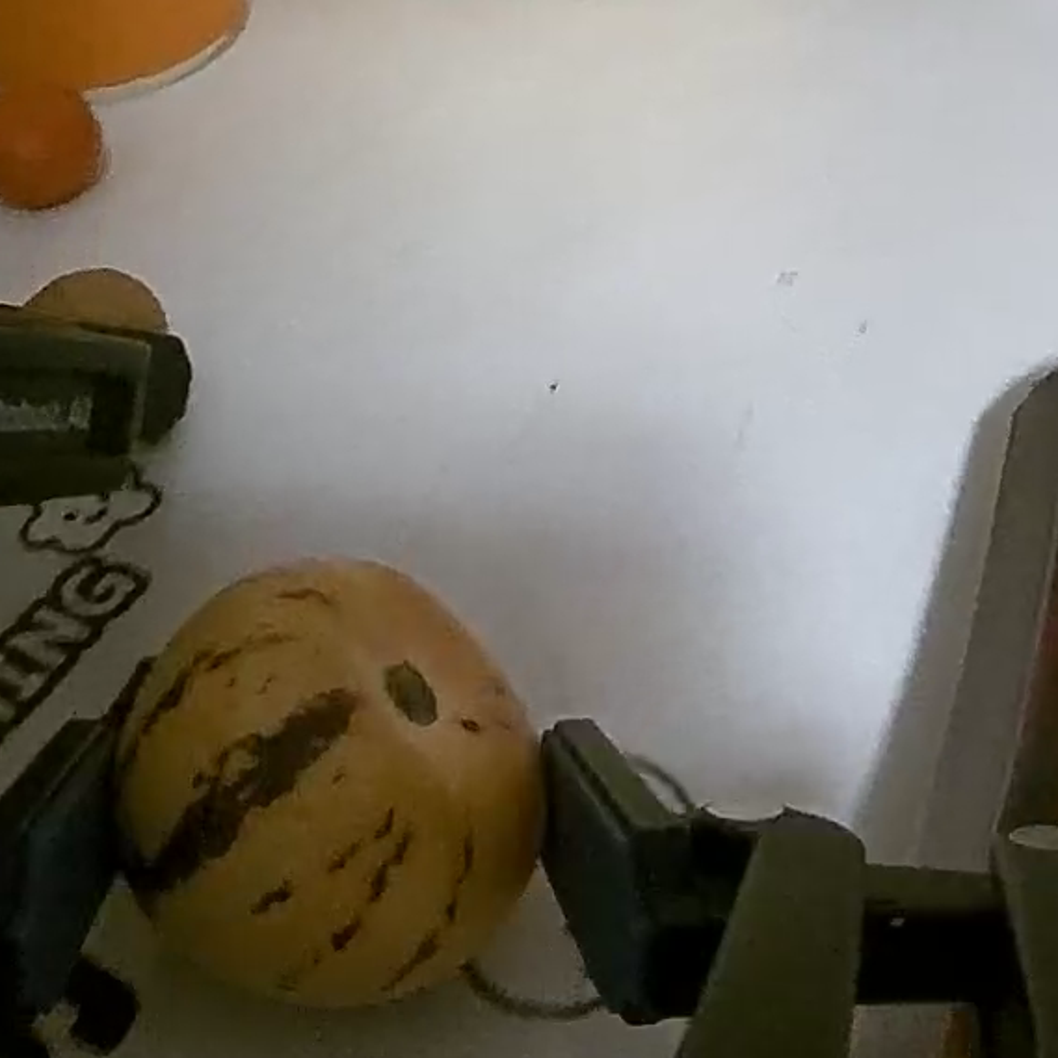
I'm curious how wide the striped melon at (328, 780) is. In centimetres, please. 3.9 cm
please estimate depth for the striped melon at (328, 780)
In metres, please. 0.117 m
